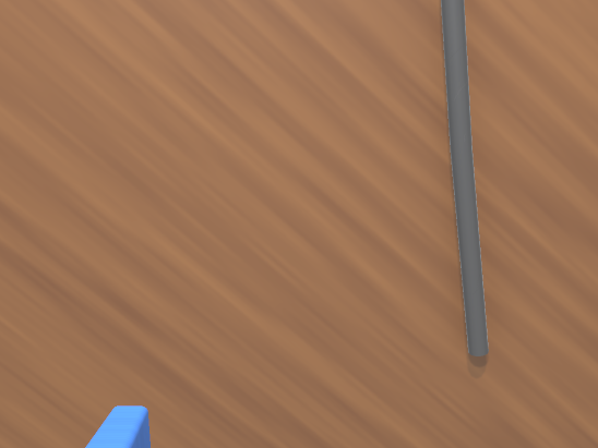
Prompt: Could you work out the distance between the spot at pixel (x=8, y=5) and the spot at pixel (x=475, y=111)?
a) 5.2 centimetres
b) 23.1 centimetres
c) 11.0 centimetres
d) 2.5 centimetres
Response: c) 11.0 centimetres

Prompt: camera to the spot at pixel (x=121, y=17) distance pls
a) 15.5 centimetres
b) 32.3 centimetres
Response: a) 15.5 centimetres

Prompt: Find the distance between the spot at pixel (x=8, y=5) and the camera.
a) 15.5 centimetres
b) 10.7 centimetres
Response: a) 15.5 centimetres

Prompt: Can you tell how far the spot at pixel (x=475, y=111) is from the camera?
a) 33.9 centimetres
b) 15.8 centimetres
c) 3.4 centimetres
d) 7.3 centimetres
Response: b) 15.8 centimetres

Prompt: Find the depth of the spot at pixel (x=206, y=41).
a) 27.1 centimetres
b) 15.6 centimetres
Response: b) 15.6 centimetres

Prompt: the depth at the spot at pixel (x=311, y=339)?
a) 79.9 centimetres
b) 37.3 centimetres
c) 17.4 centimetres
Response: c) 17.4 centimetres

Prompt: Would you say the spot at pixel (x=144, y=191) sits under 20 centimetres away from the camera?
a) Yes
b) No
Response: a) Yes

